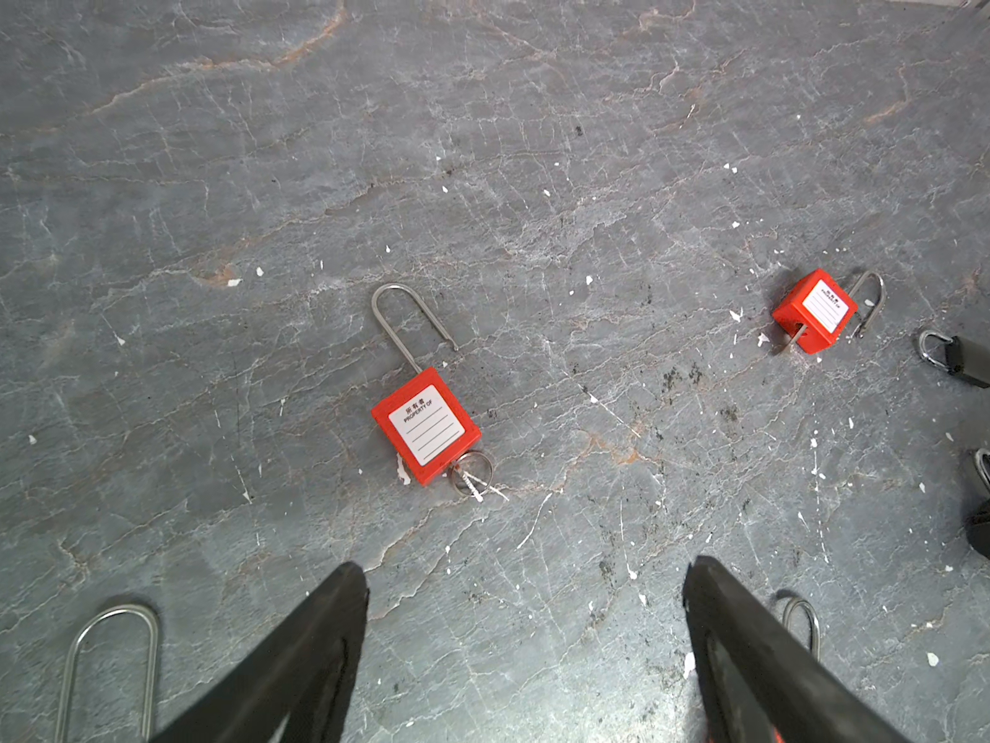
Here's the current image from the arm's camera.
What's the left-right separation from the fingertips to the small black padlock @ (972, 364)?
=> right: 343 mm
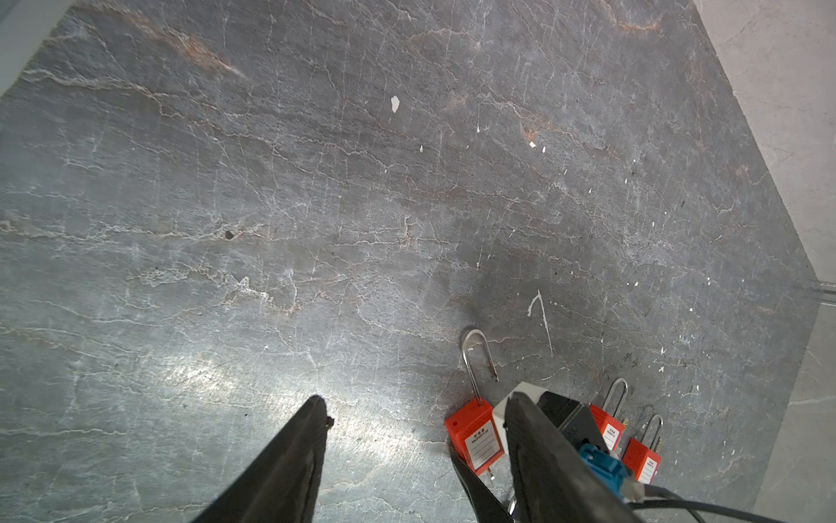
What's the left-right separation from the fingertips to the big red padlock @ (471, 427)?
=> right: 46 mm
